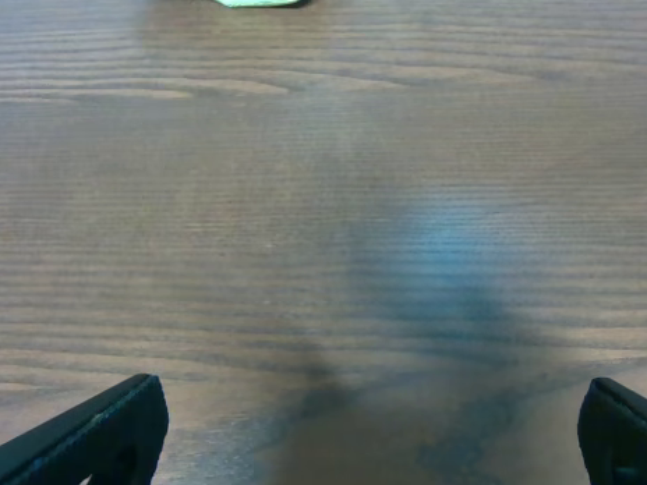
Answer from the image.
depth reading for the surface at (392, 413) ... 18.2cm
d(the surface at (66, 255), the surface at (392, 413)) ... 17.8cm
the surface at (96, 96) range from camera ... 30.4cm
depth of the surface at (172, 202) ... 25.1cm
